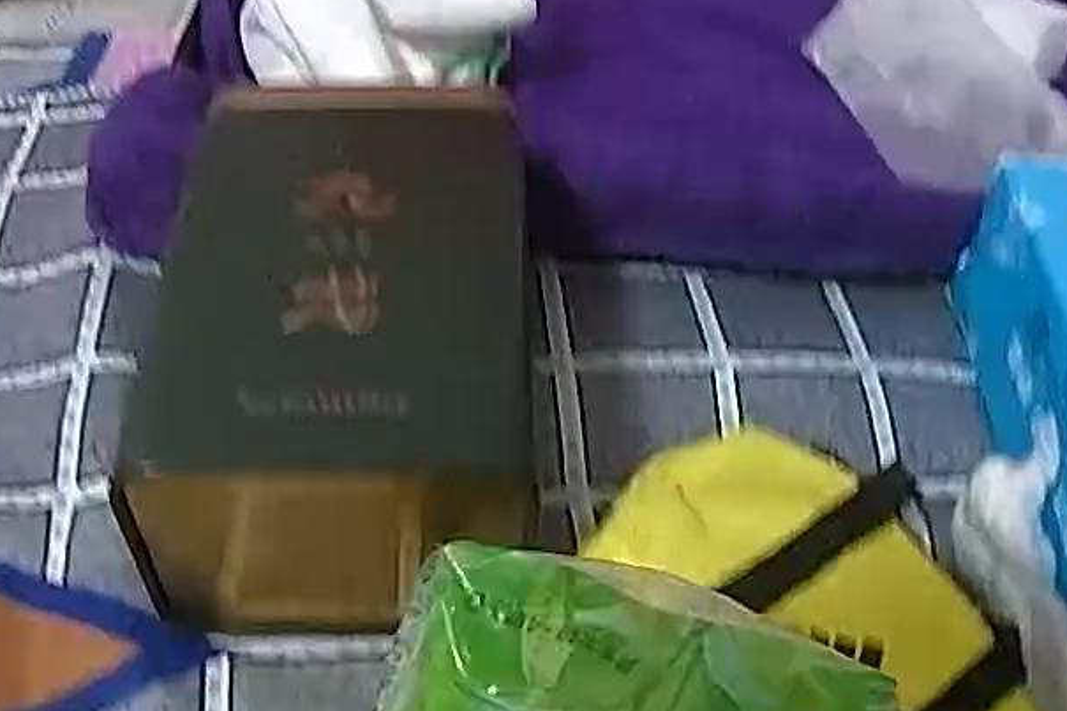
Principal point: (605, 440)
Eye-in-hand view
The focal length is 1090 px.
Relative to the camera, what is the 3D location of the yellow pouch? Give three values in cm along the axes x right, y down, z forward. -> (5.3, 2.5, 23.0)
